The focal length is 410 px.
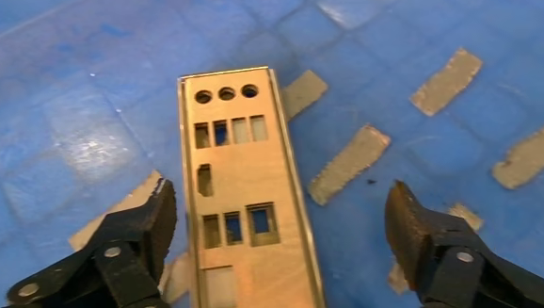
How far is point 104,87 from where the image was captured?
0.754ft

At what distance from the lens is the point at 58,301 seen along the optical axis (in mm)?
96

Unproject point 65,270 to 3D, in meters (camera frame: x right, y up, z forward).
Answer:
(-0.054, -0.031, 0.104)

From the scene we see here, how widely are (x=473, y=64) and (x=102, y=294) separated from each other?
211 mm

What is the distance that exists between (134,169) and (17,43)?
0.131 m

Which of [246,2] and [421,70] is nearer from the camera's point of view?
[421,70]

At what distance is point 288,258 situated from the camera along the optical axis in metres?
0.153

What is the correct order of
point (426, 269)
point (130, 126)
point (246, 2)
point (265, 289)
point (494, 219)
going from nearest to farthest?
point (426, 269) < point (265, 289) < point (494, 219) < point (130, 126) < point (246, 2)

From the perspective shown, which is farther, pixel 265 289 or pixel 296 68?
pixel 296 68

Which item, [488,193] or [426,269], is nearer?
[426,269]

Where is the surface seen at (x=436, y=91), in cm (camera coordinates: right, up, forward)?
(8.4, 3.2, 21.5)

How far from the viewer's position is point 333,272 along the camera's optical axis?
0.544 ft

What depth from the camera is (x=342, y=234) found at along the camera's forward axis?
6.88 inches

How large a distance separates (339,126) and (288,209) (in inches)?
2.42

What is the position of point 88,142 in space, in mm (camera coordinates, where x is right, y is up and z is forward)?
(-95, 6, 209)

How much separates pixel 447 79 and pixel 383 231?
3.75 inches

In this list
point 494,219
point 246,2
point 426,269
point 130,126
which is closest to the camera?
point 426,269

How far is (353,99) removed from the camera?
21.5 centimetres

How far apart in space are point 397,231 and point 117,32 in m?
0.204

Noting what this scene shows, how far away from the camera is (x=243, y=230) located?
160 mm

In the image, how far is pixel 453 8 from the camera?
0.248m

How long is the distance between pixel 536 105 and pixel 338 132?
9.9 cm

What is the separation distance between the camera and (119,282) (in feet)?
0.317
